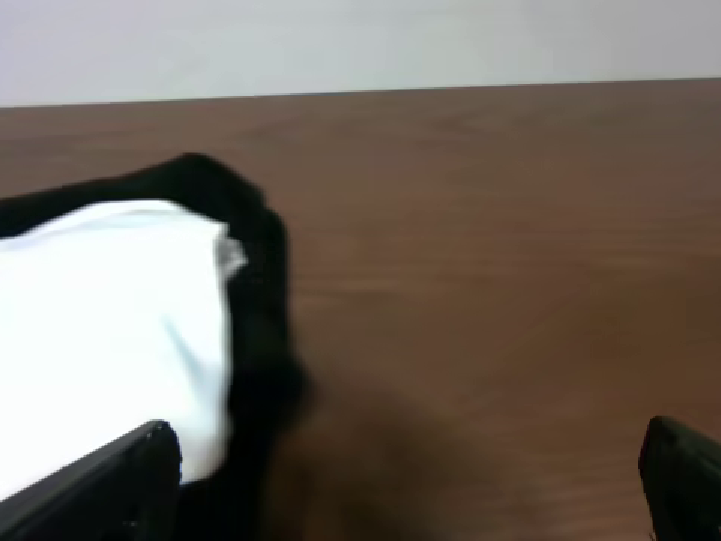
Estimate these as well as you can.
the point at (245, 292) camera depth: 240 millimeters
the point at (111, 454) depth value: 79 millimeters
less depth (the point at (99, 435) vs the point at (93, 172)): the point at (99, 435)
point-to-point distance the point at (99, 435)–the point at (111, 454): 99 millimeters
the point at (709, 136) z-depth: 504 millimeters
